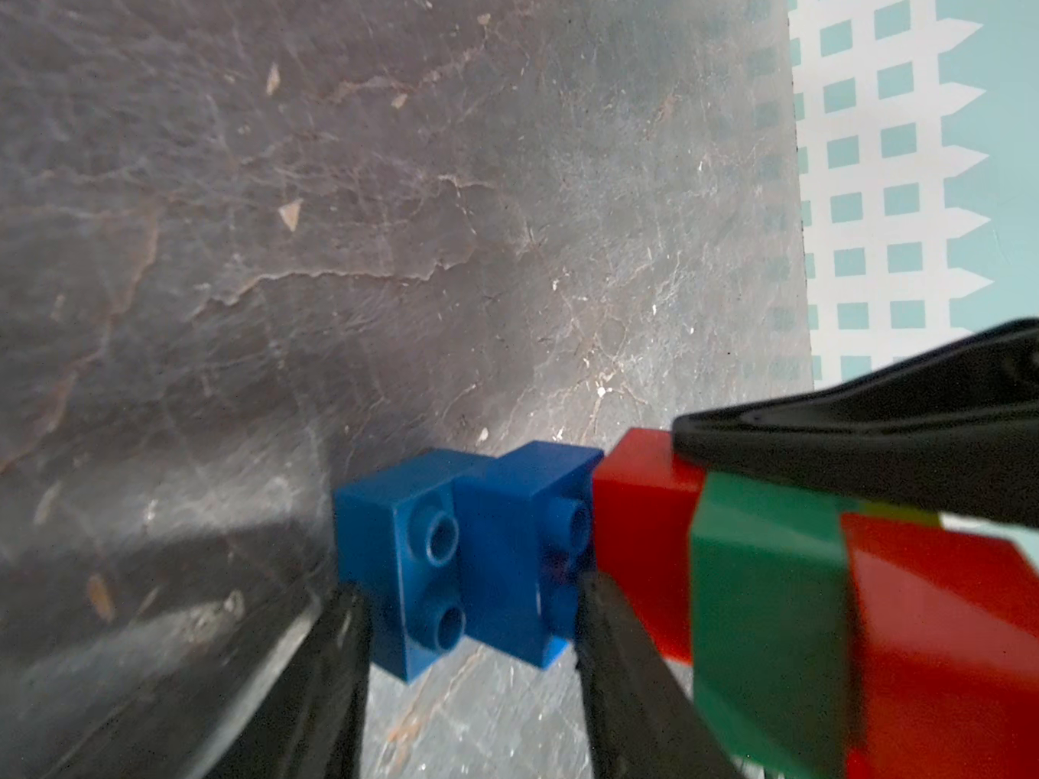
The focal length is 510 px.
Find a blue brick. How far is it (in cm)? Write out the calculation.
Pixel: (525, 498)
Opposite edges: (460, 543), (587, 561)
Size in pixels = √((587 − 460)² + (561 − 543)²) = 128 px
Physical size ≈ 2.6 cm
Distance from the camera = focal length × physical size ÷ size in pixels = 510 × 2.6 ÷ 128 = 10.4 cm
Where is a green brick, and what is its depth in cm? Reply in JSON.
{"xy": [770, 563], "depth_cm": 7.5}
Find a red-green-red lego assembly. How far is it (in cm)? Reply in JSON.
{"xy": [999, 696], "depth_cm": 5.6}
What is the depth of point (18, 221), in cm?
7.0
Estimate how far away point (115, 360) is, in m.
0.078
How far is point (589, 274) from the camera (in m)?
0.195
